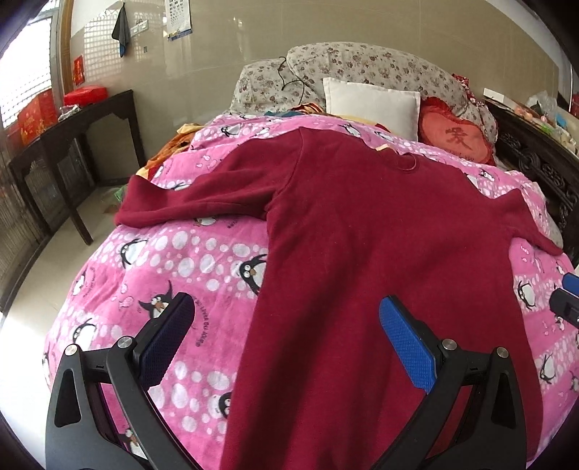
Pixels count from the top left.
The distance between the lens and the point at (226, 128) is 493 millimetres.
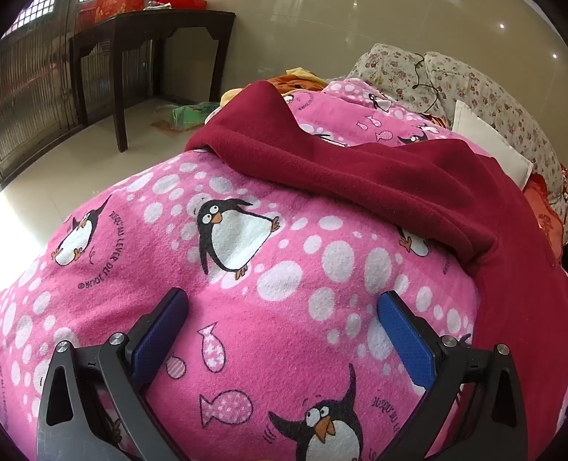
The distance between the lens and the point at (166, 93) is 1606 millimetres.
